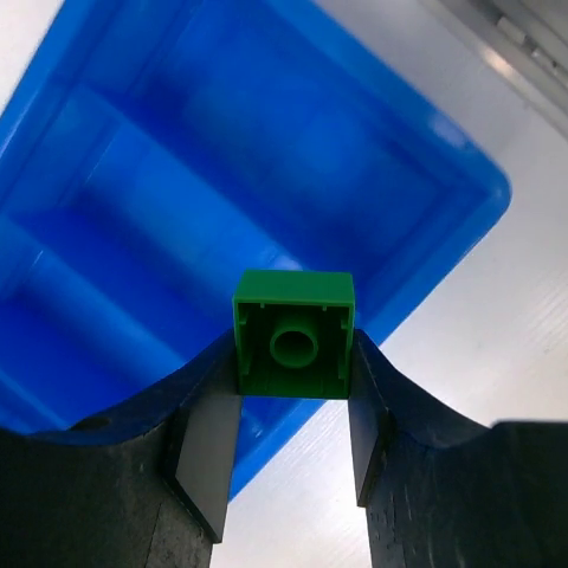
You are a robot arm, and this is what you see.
1. How far is it from the fingertips to the green brick in inches?
The gap is 0.6 in.
